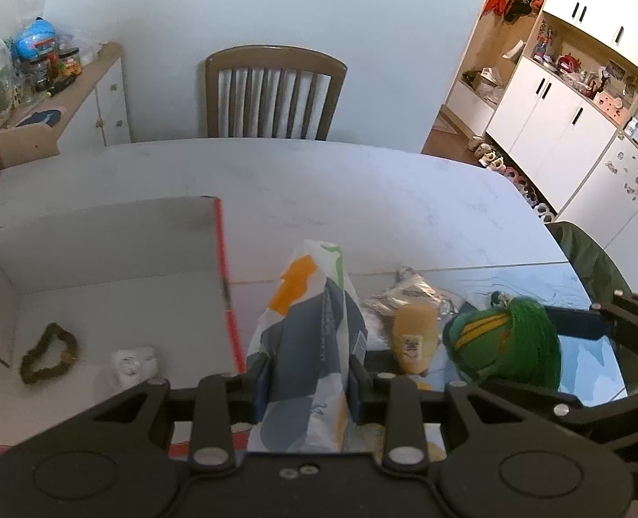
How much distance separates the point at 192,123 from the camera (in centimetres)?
104.9

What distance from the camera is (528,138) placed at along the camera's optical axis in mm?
1892

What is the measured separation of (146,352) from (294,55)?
92.6 cm

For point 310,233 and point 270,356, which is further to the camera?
point 310,233

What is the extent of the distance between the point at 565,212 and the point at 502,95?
1067mm

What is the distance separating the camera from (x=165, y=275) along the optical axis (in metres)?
0.333

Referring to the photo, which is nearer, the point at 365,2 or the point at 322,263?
the point at 322,263

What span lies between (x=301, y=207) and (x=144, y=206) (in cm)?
22.5

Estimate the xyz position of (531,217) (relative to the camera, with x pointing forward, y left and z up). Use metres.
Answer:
(0.582, -0.440, 0.094)

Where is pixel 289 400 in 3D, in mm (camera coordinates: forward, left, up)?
(104, 10, -47)

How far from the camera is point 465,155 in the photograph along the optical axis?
7.475 ft

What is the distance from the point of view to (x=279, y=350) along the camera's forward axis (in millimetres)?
115

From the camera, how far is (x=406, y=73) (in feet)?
3.607

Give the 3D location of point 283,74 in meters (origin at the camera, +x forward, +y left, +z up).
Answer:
(0.941, 0.107, 0.591)

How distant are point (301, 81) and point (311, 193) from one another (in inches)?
28.03

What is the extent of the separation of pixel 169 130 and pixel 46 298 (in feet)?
3.089

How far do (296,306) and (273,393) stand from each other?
0.107ft

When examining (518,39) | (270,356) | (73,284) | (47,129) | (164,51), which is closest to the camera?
(270,356)

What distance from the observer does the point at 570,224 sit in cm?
60.1

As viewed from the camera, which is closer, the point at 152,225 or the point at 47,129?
the point at 152,225

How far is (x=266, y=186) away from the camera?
458 mm

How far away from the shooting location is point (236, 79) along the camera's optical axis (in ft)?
2.935

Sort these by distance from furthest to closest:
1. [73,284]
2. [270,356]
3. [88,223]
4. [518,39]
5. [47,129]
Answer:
[518,39]
[47,129]
[73,284]
[88,223]
[270,356]
